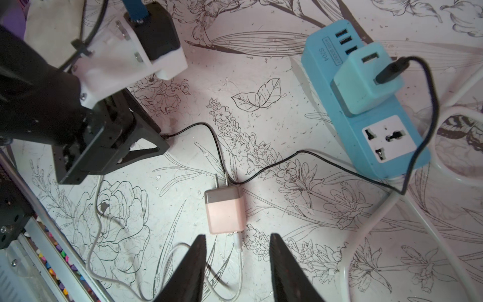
Prompt: Between the pink adapter at (226,211) and the blue power strip, which would max() with key set to pixel x return, the pink adapter at (226,211) or the blue power strip?
Response: the blue power strip

Prompt: Drawing a vertical divider line midway between the pink adapter at (226,211) and the blue power strip, which side of it is the blue power strip on, left or right?
Response: right

Prompt: If you slide a sheet of paper up over the printed photo from its bottom edge, which of the blue power strip or the pink adapter at (226,211) gets hidden first?
Response: the pink adapter

